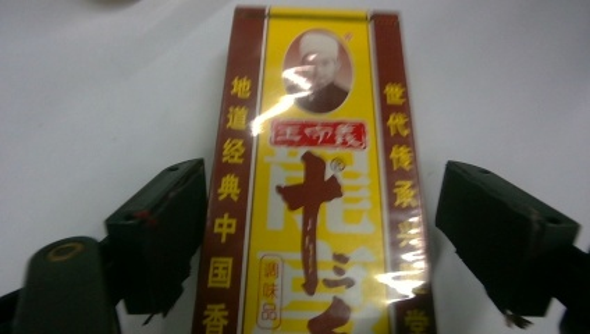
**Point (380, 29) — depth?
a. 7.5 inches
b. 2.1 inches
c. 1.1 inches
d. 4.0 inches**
d

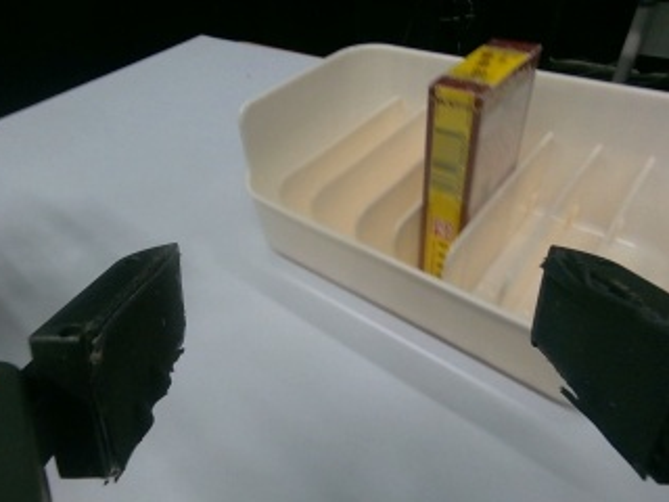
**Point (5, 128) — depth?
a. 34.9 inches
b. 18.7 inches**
b

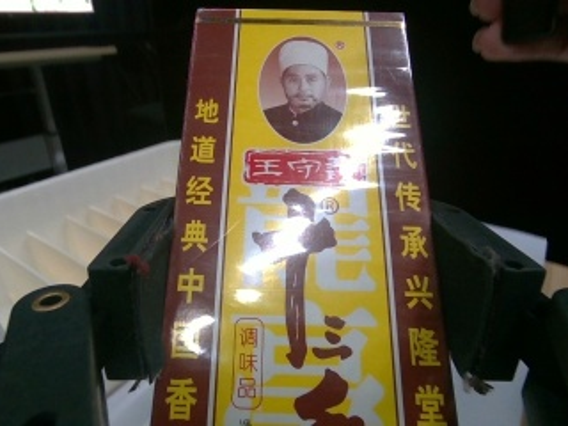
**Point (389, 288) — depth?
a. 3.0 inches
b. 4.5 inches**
a

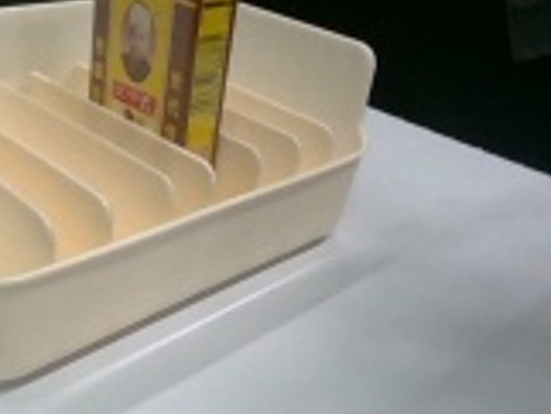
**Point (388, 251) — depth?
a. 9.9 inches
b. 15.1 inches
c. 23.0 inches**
b

